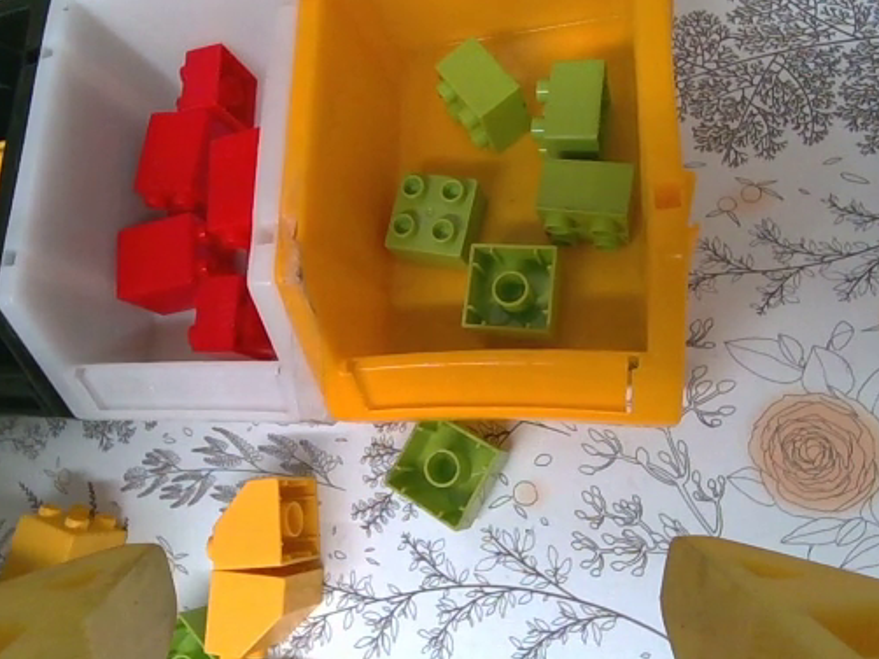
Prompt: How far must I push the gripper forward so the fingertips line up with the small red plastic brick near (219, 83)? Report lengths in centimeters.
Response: 25.0 centimeters.

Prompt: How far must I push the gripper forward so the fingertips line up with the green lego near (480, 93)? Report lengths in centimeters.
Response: 19.7 centimeters.

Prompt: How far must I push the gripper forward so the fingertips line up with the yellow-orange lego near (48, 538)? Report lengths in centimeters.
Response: 14.9 centimeters.

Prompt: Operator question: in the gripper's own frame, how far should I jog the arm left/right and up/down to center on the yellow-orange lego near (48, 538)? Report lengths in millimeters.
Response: Left: 152 millimeters, down: 135 millimeters.

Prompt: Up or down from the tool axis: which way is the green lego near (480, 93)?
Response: Up.

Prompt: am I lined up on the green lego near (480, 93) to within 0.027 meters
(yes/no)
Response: No.

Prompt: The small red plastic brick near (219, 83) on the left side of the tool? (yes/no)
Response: Yes.

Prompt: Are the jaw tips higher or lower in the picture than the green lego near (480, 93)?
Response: Lower.

